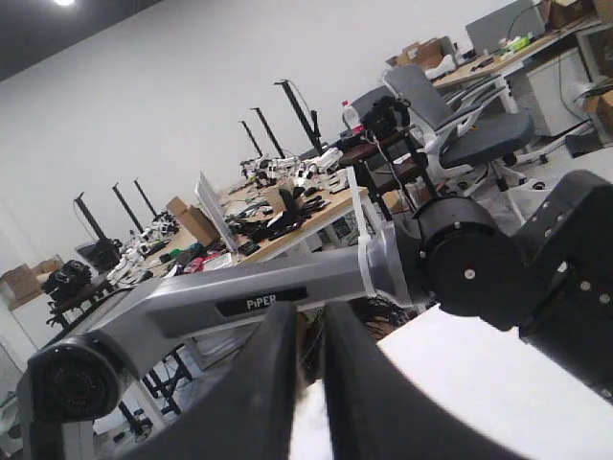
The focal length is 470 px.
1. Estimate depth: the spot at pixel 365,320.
6.9 ft
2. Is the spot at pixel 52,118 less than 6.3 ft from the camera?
no
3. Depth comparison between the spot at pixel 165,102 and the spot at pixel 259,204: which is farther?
the spot at pixel 165,102
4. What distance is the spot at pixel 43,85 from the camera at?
15.3 ft
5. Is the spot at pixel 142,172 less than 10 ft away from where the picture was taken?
no
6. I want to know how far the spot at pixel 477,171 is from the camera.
10.2 ft
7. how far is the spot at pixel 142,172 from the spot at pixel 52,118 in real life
3.3 ft
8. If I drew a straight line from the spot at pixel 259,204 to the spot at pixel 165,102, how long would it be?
8.6 ft
